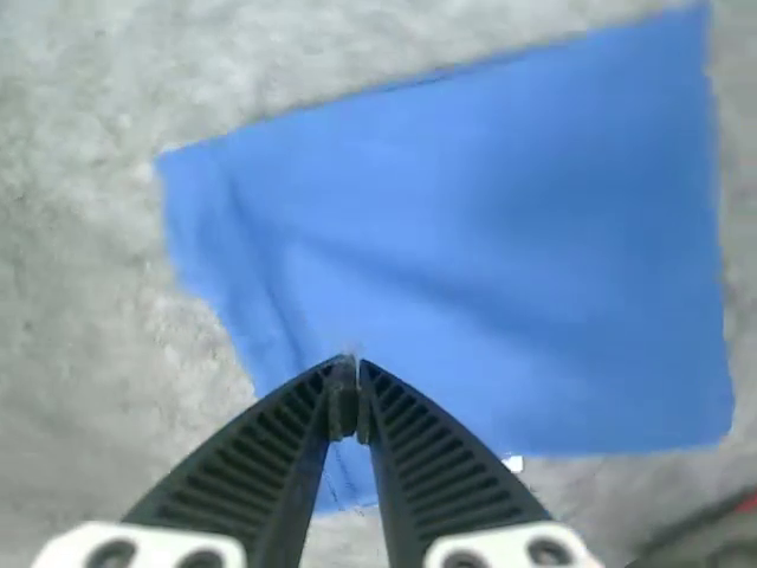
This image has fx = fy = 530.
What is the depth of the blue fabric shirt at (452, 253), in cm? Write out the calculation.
Physical size ≈ 19.5 cm
Endpoints: (185, 285), (717, 222)
Apparent size = √((717 - 185)² + (285 - 222)²) = 536 px
Distance from the camera = focal length · physical size / apparent size = 530 · 19.5 / 536 = 19.3 cm
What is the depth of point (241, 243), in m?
0.194
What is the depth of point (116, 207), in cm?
18.9
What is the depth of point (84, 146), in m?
0.181
